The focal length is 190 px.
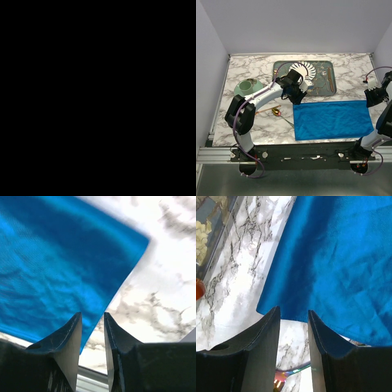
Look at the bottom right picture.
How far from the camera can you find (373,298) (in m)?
0.234

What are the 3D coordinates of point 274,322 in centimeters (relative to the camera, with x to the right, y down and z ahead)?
(-1.2, 1.8, 11.7)

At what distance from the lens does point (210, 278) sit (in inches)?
8.26

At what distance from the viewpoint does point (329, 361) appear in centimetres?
4.2

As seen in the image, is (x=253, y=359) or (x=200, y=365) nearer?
(x=200, y=365)

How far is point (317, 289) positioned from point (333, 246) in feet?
0.178

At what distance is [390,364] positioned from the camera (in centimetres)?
3.1

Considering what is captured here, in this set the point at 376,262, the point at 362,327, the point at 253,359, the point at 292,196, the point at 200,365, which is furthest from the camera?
the point at 362,327

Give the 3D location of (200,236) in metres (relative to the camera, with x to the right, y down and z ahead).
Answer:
(-0.096, -0.059, 0.191)

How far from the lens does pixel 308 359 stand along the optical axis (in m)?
0.258

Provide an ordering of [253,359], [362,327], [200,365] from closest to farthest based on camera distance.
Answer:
[200,365] < [253,359] < [362,327]

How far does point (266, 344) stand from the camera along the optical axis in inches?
3.69

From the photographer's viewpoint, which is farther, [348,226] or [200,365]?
[348,226]

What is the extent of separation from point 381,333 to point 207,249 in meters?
0.241

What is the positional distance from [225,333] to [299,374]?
0.388 feet

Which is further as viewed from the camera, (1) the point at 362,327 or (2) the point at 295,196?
(1) the point at 362,327

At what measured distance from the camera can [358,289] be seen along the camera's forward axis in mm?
229

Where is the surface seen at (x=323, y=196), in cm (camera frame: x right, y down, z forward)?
(3.1, -10.2, 19.0)

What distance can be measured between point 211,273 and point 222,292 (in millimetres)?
25

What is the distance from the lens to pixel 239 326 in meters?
0.232

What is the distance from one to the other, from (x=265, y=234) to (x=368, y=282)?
0.136m

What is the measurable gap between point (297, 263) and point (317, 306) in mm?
61

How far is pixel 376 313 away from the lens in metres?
0.241
